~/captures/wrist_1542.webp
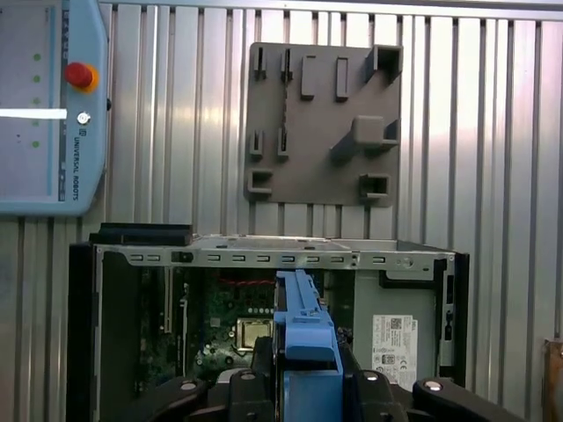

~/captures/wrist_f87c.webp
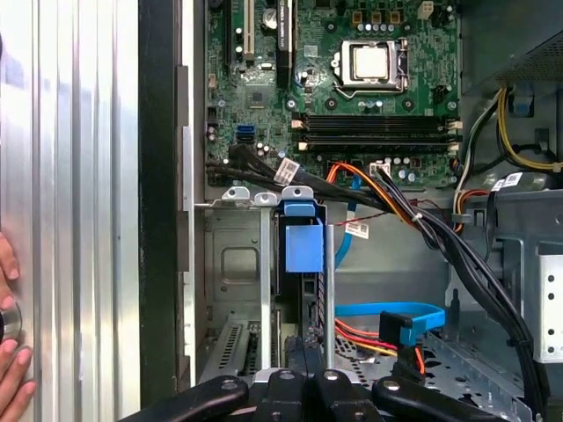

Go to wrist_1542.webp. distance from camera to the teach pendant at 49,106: 43.8 cm
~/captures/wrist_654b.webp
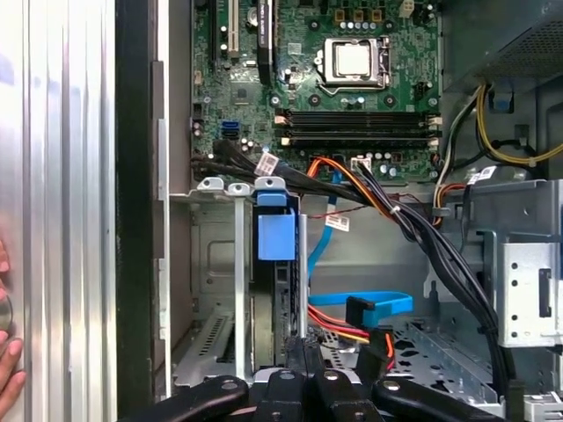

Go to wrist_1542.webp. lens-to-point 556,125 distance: 48.9 cm
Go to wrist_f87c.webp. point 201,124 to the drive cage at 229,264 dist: 13.6 cm
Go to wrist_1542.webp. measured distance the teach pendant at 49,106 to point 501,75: 61.2 cm
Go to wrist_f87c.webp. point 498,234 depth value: 27.8 cm
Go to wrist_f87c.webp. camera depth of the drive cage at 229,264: 34.6 cm
